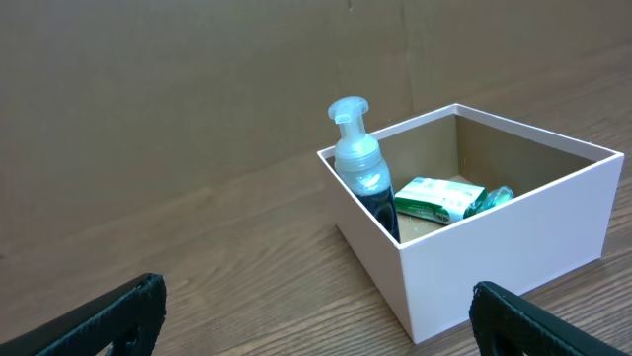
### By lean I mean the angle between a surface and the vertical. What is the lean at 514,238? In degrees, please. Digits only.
0

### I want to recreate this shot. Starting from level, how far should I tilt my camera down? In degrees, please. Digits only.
28

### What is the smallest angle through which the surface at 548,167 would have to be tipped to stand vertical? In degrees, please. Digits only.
2

